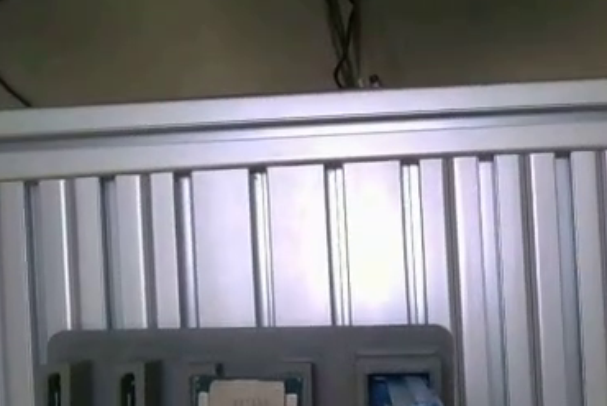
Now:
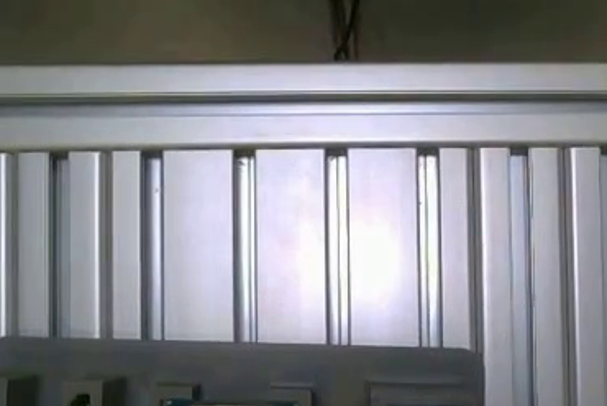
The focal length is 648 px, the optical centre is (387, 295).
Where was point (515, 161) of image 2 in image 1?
[484, 167]
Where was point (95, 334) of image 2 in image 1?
[144, 325]
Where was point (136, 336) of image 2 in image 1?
[177, 325]
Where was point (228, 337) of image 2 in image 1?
[251, 323]
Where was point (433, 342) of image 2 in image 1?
[419, 323]
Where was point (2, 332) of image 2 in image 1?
[68, 326]
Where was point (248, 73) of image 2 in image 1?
[258, 102]
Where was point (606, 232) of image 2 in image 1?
[563, 226]
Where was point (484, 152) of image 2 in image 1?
[457, 161]
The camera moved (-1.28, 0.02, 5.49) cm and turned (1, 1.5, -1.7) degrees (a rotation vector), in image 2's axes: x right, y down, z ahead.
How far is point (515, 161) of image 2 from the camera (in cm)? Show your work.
In image 1: (484, 167)
Lens distortion: small
Corrected for the turn = (484, 167) rotated by (-1, -1.5, 1.7) degrees = (470, 182)
Disparity in x = 470 − 515 = -45 px
Pixels from centre = 470 − 387 = 83 px
Depth = (focal length × move right − pixels from centre × move ahead) ÷ disparity = (648 × (-1.28) − 83 × 5.49) ÷ (-45) = (-829.44 − 455.67) ÷ (-45) = -1285.11 ÷ (-45) = 28.6 cm
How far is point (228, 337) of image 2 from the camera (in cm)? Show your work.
In image 1: (251, 323)
Lens distortion: small
Corrected for the turn = (251, 323) rotated by (-1, -1.5, 1.7) degrees = (232, 330)
Disparity in y = 330 − 337 = -7 px, too small to triangulate
Estimated depth ≈ 27.3 cm
